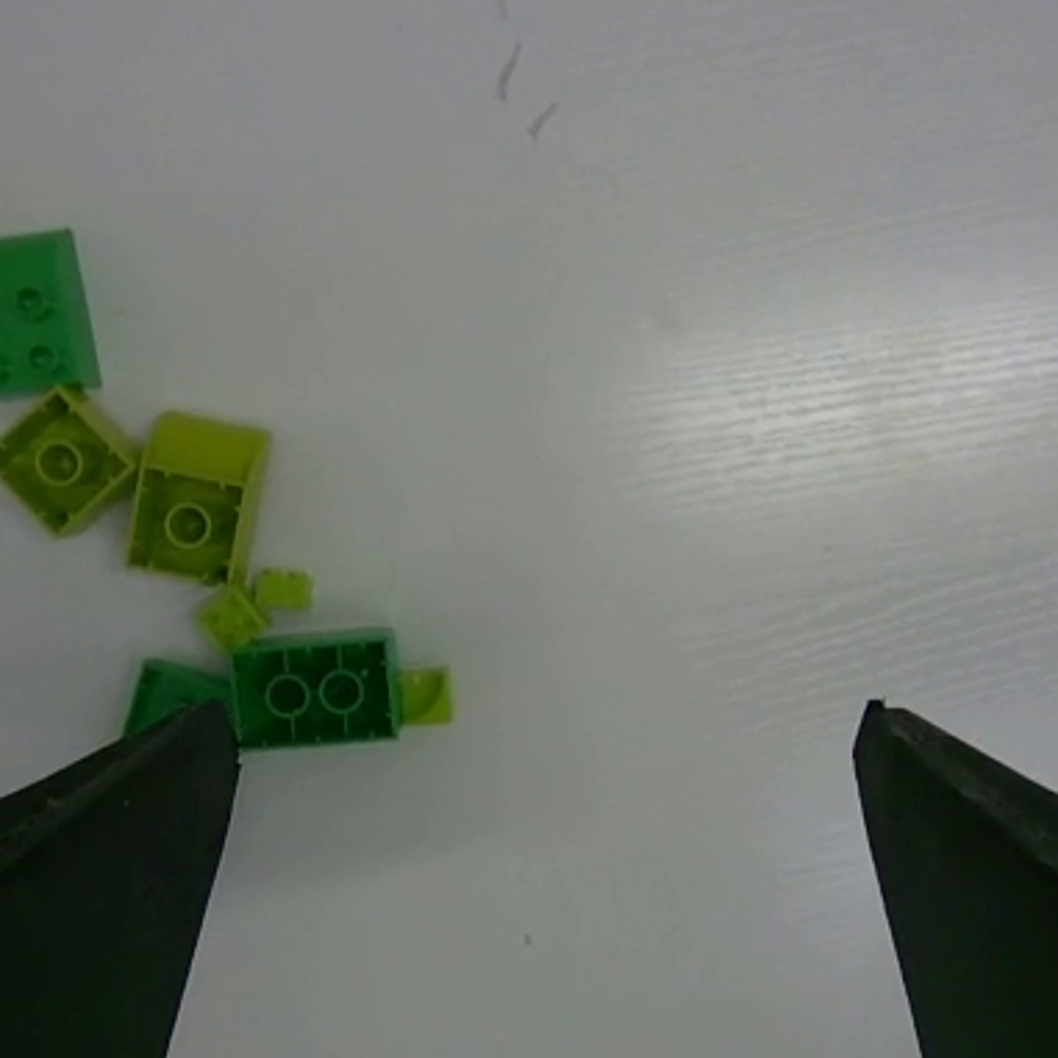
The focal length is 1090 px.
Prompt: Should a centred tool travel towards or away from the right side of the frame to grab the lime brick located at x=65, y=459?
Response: Away from

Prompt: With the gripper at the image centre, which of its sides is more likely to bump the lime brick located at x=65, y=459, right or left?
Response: Left

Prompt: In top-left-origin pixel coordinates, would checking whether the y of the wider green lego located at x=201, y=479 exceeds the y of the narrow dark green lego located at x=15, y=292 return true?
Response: Yes

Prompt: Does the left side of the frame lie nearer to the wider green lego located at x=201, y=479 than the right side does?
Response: Yes

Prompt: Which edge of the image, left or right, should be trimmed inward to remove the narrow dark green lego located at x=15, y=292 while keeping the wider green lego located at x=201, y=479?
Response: Left

